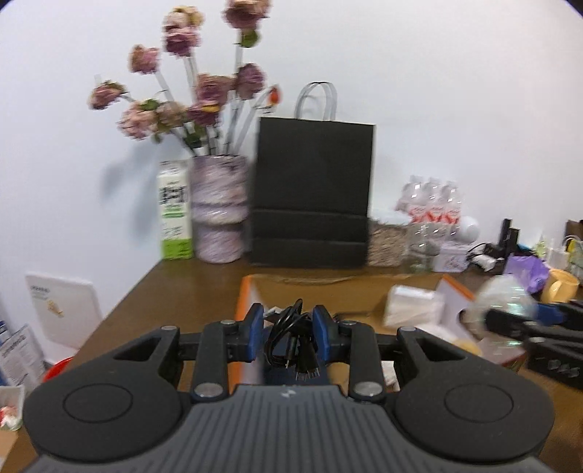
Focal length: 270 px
How far back from the lens is the spot at pixel x=198, y=82?
a) 83 cm
b) 19 cm
c) 172 cm
d) 40 cm
d
If you measured straight from the spot at pixel x=433, y=91 to the spot at pixel x=450, y=314 with a ruler, what would you get?
a) 257 cm
b) 29 cm
c) 61 cm
d) 125 cm
c
distance camera the spot at pixel x=453, y=326
a) 158 cm
b) 75 cm
c) 36 cm
d) 332 cm
c
Checking: how far is the spot at pixel x=462, y=207 from my camera right now?
a) 71 cm
b) 116 cm
a
Can you measure the spot at pixel x=462, y=207 to the spot at pixel x=320, y=26?
a) 42 cm
b) 66 cm
b
